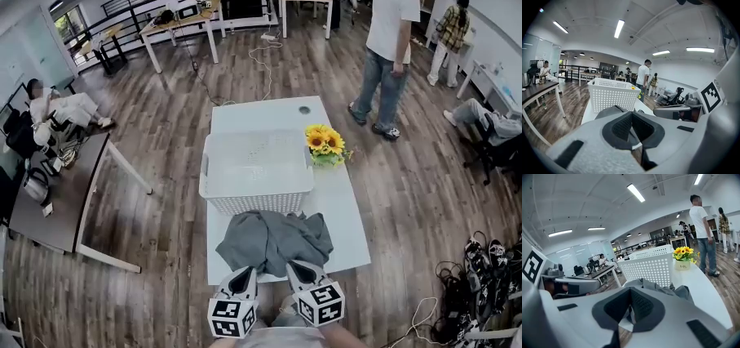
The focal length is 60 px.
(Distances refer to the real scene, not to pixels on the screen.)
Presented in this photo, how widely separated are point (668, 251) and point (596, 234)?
560.4 centimetres

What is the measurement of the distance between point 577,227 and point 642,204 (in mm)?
4771

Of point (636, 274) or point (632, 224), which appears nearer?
point (636, 274)

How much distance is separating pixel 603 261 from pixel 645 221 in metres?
3.51

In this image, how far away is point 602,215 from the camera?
331.3 cm

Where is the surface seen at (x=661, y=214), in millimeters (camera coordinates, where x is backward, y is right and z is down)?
(-2704, 1799, -2670)

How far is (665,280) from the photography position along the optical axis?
0.918 feet

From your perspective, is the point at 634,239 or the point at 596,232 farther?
the point at 634,239

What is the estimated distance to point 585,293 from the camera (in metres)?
0.10

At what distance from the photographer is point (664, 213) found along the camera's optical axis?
2576 mm

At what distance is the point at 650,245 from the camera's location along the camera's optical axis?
280.7cm

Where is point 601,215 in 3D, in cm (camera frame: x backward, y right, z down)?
(-323.4, -206.1, -314.9)

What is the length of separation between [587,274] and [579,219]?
3734 mm

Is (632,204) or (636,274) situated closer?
(636,274)

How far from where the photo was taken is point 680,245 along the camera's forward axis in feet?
11.05

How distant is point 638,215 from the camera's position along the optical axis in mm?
3326

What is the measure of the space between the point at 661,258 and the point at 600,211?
455.9 cm

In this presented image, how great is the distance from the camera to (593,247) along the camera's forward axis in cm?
417.7

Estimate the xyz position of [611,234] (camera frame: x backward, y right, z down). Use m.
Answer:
(-5.027, -1.743, -2.429)

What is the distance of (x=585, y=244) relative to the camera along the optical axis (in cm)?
367.4

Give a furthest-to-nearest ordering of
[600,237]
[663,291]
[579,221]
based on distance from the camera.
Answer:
[600,237] → [579,221] → [663,291]

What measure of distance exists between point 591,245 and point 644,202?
4.84m

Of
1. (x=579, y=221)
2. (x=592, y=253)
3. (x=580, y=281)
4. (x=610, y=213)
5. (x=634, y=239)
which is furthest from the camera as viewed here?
(x=634, y=239)
